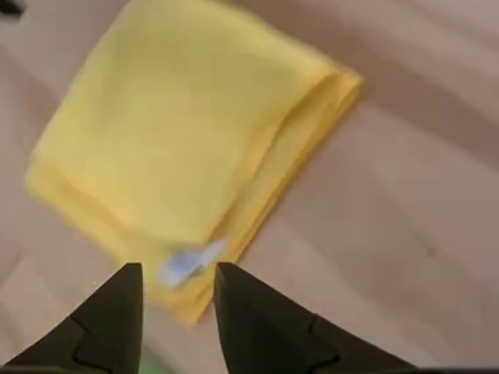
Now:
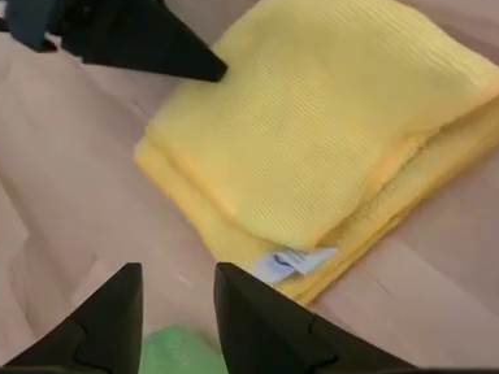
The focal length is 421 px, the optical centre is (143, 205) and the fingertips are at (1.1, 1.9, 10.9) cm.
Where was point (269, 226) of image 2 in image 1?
[165, 228]
